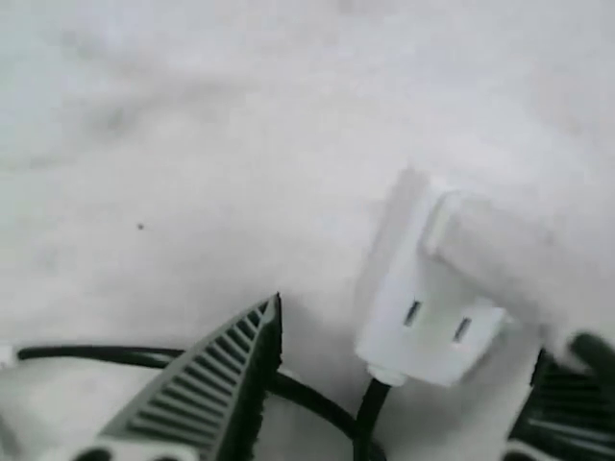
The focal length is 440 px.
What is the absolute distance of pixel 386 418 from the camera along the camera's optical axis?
0.142 m

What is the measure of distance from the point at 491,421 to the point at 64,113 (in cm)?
15.2

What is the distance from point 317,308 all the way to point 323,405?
0.118ft

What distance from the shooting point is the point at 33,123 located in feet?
0.348

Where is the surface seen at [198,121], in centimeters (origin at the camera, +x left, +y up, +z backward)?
(2.4, 2.5, -10.6)

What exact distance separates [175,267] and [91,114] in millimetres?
44

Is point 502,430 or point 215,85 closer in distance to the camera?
point 215,85

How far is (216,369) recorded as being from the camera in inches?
3.78

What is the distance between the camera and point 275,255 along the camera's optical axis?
0.393ft

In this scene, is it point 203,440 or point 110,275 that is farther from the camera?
point 110,275

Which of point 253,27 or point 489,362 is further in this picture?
point 489,362

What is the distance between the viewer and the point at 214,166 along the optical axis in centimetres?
11.0

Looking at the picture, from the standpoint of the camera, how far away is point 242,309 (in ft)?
0.417

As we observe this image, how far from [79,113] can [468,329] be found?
0.115 metres

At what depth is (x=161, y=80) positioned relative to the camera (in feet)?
0.335

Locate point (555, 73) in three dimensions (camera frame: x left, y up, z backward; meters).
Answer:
(-0.056, 0.034, -0.096)

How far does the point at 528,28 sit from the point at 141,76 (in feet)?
0.283

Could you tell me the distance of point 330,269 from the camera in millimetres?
121

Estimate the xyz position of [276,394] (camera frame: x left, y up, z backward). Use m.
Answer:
(0.007, -0.053, -0.138)

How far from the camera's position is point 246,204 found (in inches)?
4.47
